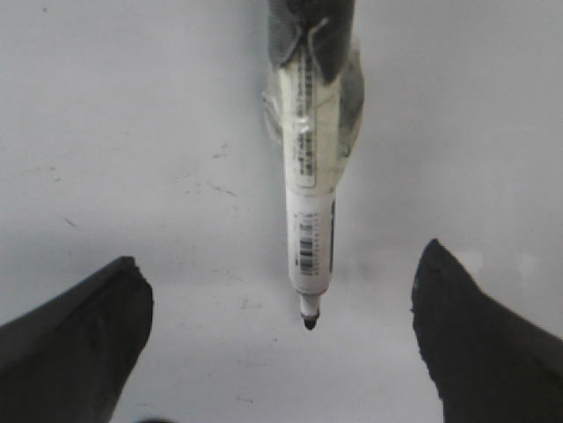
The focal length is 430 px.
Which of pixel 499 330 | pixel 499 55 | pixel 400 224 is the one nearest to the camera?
pixel 499 330

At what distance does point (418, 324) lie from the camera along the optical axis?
0.364 feet

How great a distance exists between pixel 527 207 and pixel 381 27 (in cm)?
8.4

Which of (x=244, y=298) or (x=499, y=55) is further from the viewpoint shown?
(x=244, y=298)

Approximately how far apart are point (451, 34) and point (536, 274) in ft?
0.330

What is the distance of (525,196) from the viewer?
6.02 inches

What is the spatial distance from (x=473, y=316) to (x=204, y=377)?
14.5cm

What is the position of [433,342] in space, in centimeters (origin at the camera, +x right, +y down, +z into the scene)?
(3.6, 3.5, 10.3)

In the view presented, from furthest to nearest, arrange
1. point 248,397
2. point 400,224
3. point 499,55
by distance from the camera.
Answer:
point 248,397, point 400,224, point 499,55

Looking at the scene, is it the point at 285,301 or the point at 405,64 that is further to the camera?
the point at 285,301

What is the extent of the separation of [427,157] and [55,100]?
12.2 centimetres

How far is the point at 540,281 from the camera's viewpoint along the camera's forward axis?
17.0 cm

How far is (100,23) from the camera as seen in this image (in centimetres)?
12.6

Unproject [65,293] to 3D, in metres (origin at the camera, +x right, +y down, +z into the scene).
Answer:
(-0.046, 0.022, 0.093)

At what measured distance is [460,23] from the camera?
12.7 cm

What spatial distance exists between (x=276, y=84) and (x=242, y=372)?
0.450 feet

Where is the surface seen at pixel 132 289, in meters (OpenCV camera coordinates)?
(-0.037, 0.024, 0.107)

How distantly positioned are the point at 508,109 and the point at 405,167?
0.117 feet

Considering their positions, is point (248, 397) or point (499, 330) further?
point (248, 397)

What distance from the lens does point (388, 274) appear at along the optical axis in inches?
6.62

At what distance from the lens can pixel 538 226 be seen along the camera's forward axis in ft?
0.520

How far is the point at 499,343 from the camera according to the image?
77mm

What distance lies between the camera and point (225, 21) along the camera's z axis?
0.414 ft
